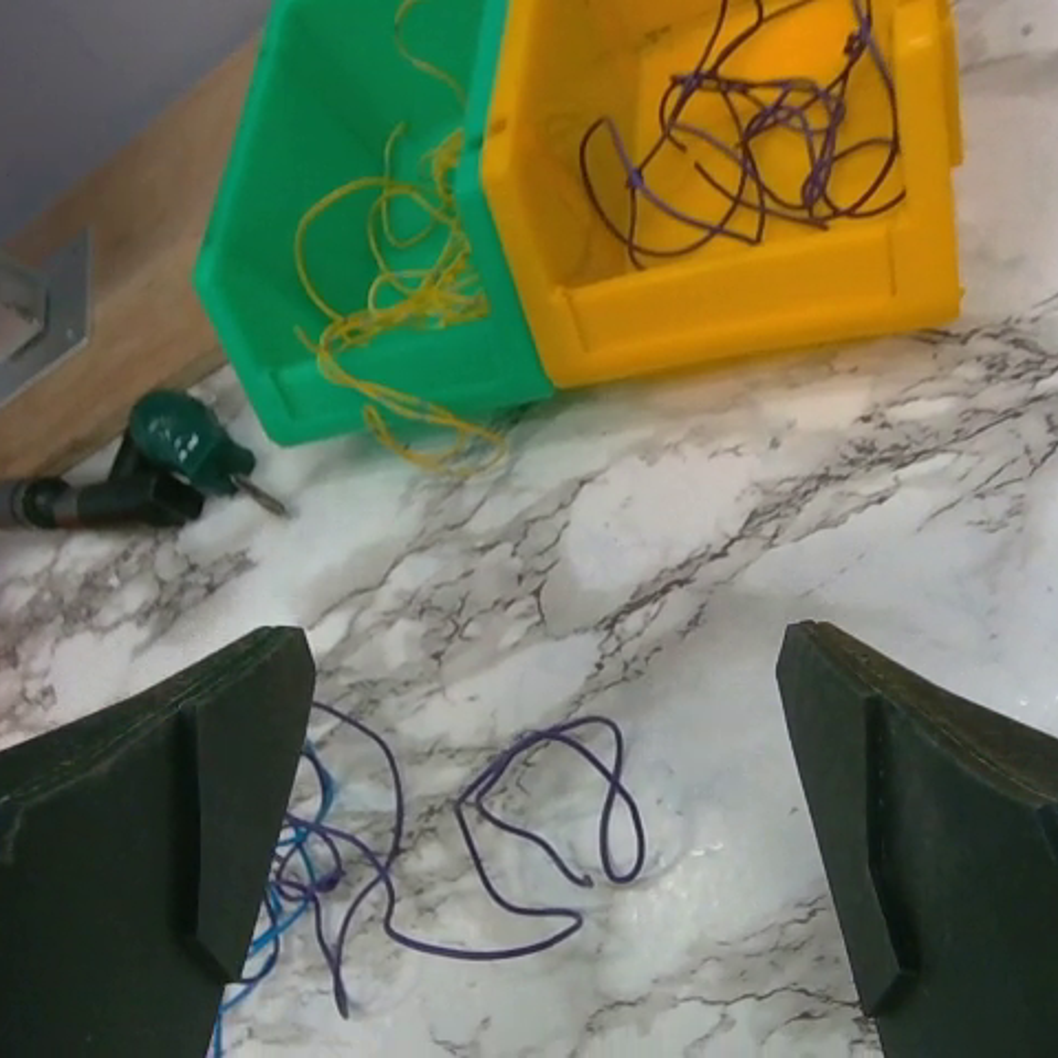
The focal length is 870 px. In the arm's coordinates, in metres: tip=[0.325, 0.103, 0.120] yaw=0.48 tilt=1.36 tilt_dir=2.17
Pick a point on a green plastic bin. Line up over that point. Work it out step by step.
Green plastic bin: at (333, 82)
Where the gripper would land: (739, 760)
Error right in the image ≈ -0.126 m
Error up in the image ≈ 0.278 m
Image right, in the arm's axes = (cos(yaw), sin(yaw)) = (cos(0.48), sin(0.48)) = (0.887, 0.462)
Image up, in the arm's axes = (-sin(yaw), cos(yaw)) = (-0.462, 0.887)
Move = error right · image right + error up · image up = -0.126 · (0.887, 0.462) + 0.278 · (-0.462, 0.887) = (-0.240, 0.188) m
Target = tip + move = (0.325, 0.103) + (-0.240, 0.188) = (0.085, 0.291) m
Length of the move = √((-0.240)² + 0.188²) = 0.305 m
Lined up to begin with (within 0.02 m)? 0.305 ≥ 0.02, so no
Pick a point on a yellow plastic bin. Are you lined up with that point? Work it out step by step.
Yellow plastic bin: at (583, 60)
Where the gripper would land: (739, 760)
Error right in the image ≈ -0.014 m
Error up in the image ≈ 0.226 m
Image right, in the arm's axes = (cos(yaw), sin(yaw)) = (cos(0.48), sin(0.48)) = (0.887, 0.462)
Image up, in the arm's axes = (-sin(yaw), cos(yaw)) = (-0.462, 0.887)
Move = error right · image right + error up · image up = -0.014 · (0.887, 0.462) + 0.226 · (-0.462, 0.887) = (-0.117, 0.194) m
Target = tip + move = (0.325, 0.103) + (-0.117, 0.194) = (0.208, 0.297) m
Length of the move = √((-0.117)² + 0.194²) = 0.227 m
Lined up (within 0.02 m)? 0.227 ≥ 0.02, so no
